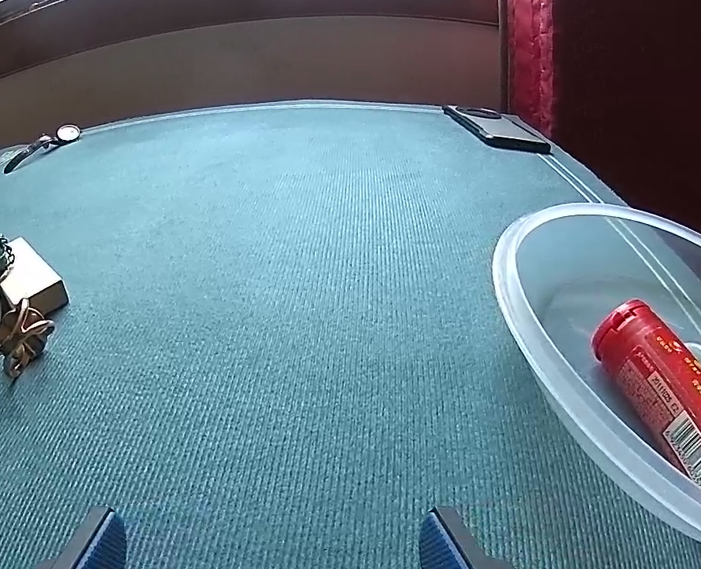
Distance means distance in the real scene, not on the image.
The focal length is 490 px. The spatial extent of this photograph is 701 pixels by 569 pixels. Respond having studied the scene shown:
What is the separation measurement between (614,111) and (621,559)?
564mm

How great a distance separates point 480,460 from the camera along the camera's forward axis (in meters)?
0.156

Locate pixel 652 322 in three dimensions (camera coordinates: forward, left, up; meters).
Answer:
(0.178, -0.129, -0.009)

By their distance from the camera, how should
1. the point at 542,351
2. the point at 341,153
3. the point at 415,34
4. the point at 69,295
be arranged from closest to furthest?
1. the point at 542,351
2. the point at 69,295
3. the point at 341,153
4. the point at 415,34

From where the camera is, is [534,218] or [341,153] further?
[341,153]

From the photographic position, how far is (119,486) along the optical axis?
0.140 meters

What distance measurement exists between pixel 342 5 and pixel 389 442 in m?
0.736

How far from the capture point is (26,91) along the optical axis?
0.733 metres

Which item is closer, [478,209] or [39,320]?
[39,320]

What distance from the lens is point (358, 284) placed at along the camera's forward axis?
0.798 feet

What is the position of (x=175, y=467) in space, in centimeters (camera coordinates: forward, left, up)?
(14.8, 5.9, -6.1)

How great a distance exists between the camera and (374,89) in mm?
754

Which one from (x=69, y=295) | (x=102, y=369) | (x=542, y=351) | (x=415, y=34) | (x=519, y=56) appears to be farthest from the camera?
(x=415, y=34)

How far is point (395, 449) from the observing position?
0.522 feet

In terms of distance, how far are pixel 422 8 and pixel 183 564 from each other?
0.802 metres

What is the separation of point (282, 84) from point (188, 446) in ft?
2.347

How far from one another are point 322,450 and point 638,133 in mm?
601

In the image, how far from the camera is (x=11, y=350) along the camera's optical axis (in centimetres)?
18.4

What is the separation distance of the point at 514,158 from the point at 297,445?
1.268 feet

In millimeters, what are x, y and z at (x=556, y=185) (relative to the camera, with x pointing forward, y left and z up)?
(397, -182, 93)

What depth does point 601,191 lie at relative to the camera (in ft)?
1.311

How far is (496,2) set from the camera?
678mm
